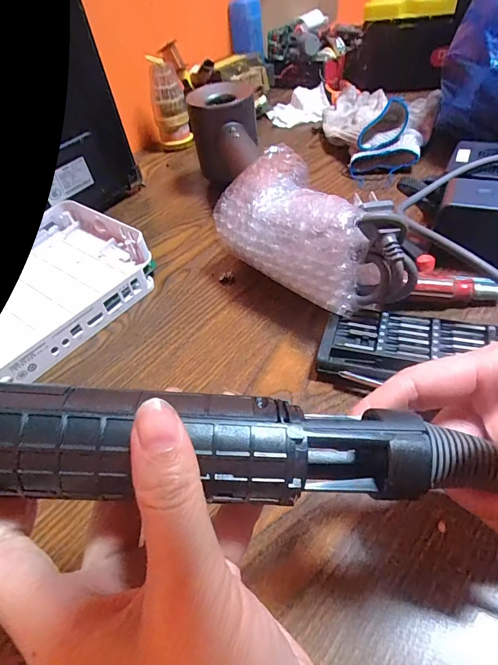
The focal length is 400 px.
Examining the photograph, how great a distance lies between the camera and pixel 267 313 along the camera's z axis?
1.081 ft

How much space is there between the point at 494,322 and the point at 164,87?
1.659 ft

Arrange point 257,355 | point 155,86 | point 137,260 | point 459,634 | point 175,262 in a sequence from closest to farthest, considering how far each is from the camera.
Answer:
point 459,634 < point 257,355 < point 137,260 < point 175,262 < point 155,86

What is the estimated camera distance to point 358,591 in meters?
0.189

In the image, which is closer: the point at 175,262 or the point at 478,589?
the point at 478,589

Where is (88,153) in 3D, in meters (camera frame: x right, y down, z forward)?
(-0.179, -0.199, 0.443)

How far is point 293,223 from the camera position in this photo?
0.926 feet

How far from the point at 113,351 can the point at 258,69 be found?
1.712 feet

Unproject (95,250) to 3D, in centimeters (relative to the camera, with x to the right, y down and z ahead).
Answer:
(-14.7, -7.9, 38.0)

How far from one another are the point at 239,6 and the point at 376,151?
372mm

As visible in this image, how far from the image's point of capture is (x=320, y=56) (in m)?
0.687

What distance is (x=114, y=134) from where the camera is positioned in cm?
45.8

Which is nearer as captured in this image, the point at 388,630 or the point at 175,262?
the point at 388,630

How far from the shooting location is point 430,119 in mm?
516

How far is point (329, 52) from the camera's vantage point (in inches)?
27.32

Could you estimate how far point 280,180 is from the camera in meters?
0.321

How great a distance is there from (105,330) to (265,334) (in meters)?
0.139

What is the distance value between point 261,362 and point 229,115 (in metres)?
0.287

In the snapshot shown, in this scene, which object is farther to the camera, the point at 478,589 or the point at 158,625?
the point at 478,589

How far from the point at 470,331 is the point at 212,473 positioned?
0.232m

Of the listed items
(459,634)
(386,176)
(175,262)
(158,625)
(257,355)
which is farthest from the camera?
(386,176)

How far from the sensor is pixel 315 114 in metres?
0.625

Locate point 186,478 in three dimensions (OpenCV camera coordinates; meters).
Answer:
(-0.017, 0.040, 0.109)
